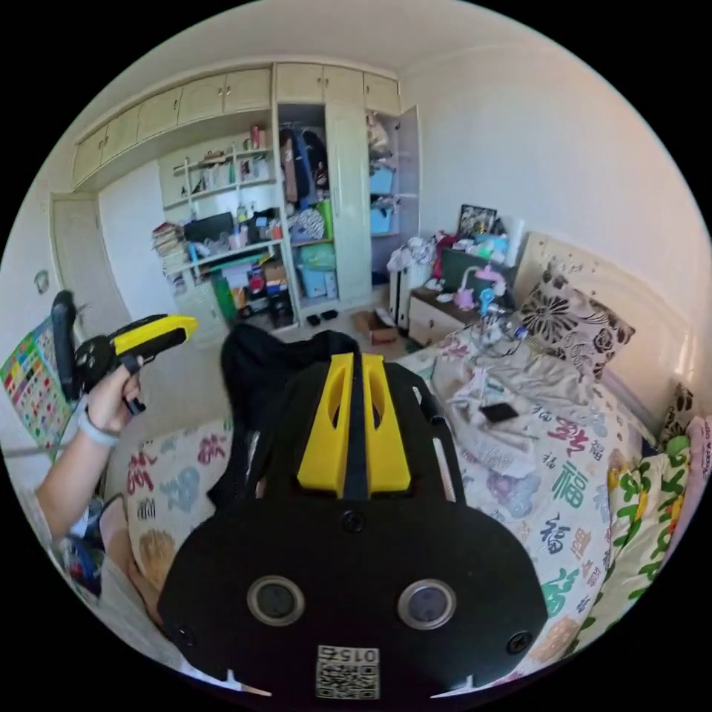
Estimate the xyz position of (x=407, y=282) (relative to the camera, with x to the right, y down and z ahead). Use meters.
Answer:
(0.429, -0.644, 1.642)

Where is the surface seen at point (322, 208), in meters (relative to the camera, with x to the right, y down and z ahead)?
(-0.333, -1.515, 1.742)

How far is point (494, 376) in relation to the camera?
0.83 meters

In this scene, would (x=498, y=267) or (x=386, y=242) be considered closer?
(x=498, y=267)

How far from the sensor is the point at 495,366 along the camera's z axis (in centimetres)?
87.3

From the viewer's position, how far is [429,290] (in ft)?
5.18

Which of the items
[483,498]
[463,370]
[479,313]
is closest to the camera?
[483,498]

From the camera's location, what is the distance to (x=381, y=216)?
208.1cm

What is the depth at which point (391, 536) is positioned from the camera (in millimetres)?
41

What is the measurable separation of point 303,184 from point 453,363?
2.06 m

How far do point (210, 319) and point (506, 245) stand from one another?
8.983ft

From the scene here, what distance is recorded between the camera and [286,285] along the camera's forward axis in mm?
2018

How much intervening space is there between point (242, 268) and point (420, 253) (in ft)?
6.08

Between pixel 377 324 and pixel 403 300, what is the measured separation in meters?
0.34

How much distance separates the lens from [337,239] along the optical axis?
194.5 centimetres

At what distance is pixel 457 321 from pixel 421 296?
0.41 m

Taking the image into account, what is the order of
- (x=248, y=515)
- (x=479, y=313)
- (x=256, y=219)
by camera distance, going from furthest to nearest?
(x=256, y=219), (x=479, y=313), (x=248, y=515)

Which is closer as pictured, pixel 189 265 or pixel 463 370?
pixel 463 370

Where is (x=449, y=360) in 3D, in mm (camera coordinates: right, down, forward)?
(434, 0, 917)

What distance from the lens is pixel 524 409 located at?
2.257ft

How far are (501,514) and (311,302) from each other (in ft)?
8.07

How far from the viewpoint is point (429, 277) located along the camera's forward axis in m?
1.61

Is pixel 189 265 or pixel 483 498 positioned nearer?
pixel 483 498
